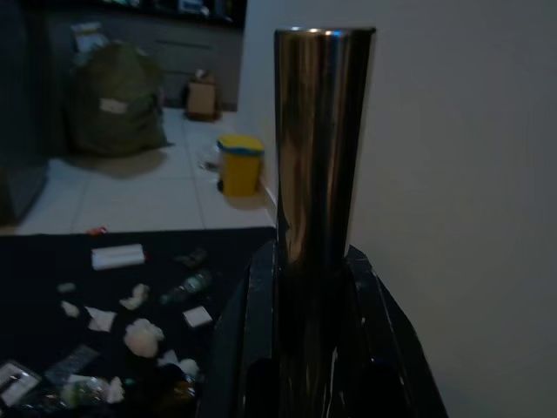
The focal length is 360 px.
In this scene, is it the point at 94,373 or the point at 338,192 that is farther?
the point at 94,373

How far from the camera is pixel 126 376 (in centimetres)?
91.5

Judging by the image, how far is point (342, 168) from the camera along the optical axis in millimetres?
69

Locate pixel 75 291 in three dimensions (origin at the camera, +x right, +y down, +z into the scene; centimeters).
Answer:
(-66.4, 27.0, 113.1)

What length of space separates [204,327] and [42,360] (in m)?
0.423

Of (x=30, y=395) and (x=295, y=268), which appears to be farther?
(x=30, y=395)

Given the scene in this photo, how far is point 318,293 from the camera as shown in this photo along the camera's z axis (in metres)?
0.079

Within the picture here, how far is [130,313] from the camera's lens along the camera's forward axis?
42.80 inches

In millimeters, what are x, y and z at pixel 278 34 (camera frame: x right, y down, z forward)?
(0, -34, 69)

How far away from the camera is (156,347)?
968mm

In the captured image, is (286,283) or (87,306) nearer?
(286,283)

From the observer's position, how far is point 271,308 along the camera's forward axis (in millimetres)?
70

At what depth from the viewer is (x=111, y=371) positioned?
0.920 m

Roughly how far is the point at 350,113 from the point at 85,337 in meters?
1.151

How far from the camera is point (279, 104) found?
0.228 feet

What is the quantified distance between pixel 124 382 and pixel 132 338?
0.111 metres

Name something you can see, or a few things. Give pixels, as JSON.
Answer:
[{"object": "yellow bin", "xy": [237, 165]}]

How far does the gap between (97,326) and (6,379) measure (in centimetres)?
22.5
